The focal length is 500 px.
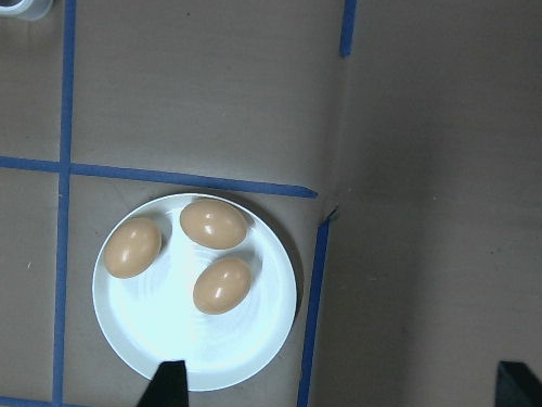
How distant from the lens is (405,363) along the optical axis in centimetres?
46.1

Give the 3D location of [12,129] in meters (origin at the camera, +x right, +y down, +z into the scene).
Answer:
(-0.231, -0.066, 0.459)

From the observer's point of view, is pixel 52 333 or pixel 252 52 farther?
pixel 52 333

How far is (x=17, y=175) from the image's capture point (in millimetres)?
464

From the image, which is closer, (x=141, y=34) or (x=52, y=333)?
(x=141, y=34)

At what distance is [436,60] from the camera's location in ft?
1.38

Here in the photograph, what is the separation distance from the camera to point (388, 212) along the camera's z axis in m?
0.44

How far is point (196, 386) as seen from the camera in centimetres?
46.9

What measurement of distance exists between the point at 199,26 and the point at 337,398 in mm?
360

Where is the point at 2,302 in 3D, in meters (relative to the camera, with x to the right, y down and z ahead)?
(-0.254, 0.094, 0.485)

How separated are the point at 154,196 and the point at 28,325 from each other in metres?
0.18

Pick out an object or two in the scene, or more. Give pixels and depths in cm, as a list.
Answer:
- plate (210, 351): 47.0 cm

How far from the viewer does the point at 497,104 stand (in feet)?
1.38

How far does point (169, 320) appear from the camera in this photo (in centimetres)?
46.9

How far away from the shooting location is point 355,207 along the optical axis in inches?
17.45

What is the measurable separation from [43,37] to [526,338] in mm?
506

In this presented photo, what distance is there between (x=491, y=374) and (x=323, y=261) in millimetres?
190
